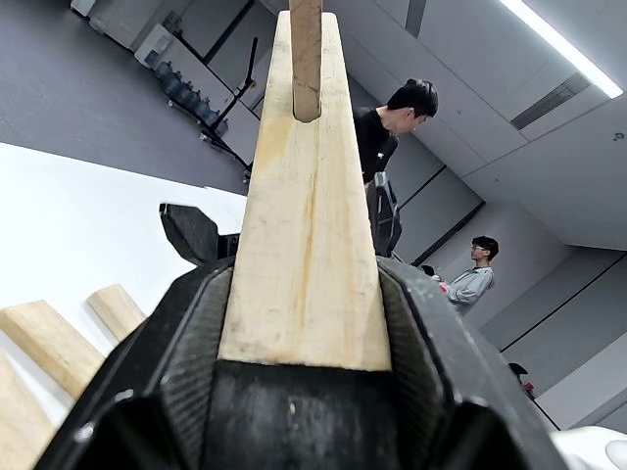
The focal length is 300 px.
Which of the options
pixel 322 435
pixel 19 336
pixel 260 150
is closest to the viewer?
pixel 322 435

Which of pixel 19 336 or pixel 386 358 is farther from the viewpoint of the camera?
pixel 19 336

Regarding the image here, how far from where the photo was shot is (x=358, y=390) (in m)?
0.065

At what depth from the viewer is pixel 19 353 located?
0.834 feet

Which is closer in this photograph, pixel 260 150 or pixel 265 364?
pixel 265 364

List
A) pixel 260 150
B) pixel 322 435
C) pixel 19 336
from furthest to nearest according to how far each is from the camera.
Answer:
pixel 19 336
pixel 260 150
pixel 322 435

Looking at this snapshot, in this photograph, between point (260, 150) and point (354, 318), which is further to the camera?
point (260, 150)

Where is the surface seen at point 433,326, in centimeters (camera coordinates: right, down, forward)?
(2.4, 1.5, 6.0)

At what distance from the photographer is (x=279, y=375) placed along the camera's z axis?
66 millimetres

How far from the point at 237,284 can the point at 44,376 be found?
11.70 inches

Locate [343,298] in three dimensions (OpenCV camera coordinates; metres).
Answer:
(0.008, 0.012, 0.074)

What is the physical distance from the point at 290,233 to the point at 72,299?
14.47 inches

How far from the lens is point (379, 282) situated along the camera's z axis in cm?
7.6

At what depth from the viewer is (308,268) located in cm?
8.0

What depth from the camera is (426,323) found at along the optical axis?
61 mm

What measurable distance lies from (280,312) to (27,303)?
32.4 centimetres

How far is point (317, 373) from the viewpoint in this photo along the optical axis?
0.217ft

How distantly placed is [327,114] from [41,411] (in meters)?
0.284

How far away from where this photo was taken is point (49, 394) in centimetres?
24.9

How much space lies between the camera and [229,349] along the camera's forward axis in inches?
2.65

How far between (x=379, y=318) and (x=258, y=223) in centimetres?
4.3

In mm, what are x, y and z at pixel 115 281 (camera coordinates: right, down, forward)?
(-263, 41, 397)
